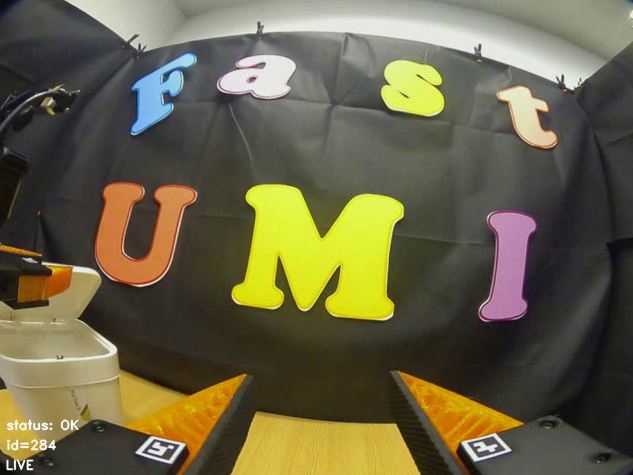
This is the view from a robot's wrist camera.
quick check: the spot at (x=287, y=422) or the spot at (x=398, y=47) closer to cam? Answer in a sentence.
Between the spot at (x=287, y=422) and the spot at (x=398, y=47), the lens is nearest to the spot at (x=287, y=422).
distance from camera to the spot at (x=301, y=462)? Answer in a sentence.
From the lens, the spot at (x=301, y=462) is about 42.5 centimetres away.
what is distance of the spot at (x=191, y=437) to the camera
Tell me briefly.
The depth of the spot at (x=191, y=437) is 7.2 centimetres.
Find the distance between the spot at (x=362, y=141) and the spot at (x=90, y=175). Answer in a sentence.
The straight-line distance between the spot at (x=362, y=141) and the spot at (x=90, y=175) is 77.3 centimetres.
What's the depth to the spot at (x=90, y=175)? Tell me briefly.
The spot at (x=90, y=175) sits 63.2 centimetres from the camera.
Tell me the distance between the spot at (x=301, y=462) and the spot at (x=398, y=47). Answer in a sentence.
The 3D distance between the spot at (x=301, y=462) and the spot at (x=398, y=47) comes to 133.3 centimetres.
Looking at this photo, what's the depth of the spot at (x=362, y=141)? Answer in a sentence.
The distance from the camera to the spot at (x=362, y=141) is 66.8 centimetres.
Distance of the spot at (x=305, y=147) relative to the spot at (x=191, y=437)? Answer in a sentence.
Measured in 3D, the distance from the spot at (x=191, y=437) to the spot at (x=305, y=147) is 67.8 centimetres.
